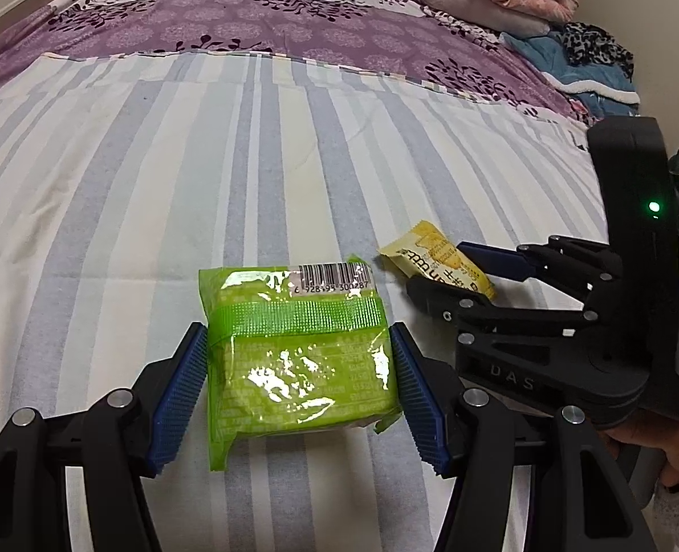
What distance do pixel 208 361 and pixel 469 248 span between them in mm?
171

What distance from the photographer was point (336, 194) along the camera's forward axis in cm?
24.8

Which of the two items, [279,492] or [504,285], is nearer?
[279,492]

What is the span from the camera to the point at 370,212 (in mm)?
243

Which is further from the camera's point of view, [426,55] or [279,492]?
[426,55]

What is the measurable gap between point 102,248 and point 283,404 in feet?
0.533

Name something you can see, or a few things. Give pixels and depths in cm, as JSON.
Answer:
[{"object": "green snack packet", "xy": [299, 353], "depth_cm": 10.4}, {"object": "striped bed sheet", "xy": [100, 210], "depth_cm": 19.3}, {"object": "yellow packet", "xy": [436, 259], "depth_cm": 20.5}, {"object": "purple bedspread", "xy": [271, 16], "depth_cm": 61.5}]

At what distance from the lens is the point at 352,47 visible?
0.595 metres

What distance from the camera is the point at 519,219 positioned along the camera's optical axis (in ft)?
0.925

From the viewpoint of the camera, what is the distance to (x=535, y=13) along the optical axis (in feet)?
2.883

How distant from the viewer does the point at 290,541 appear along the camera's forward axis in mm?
126

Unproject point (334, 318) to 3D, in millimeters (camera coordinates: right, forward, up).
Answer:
(-2, 112, -14)

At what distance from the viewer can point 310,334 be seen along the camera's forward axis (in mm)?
108

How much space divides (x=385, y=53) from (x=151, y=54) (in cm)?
45.8

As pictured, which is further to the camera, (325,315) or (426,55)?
(426,55)

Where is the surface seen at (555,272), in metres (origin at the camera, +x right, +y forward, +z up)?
(0.128, 0.180, -0.001)

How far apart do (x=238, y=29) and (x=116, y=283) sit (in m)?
0.623

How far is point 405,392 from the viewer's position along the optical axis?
0.325 feet
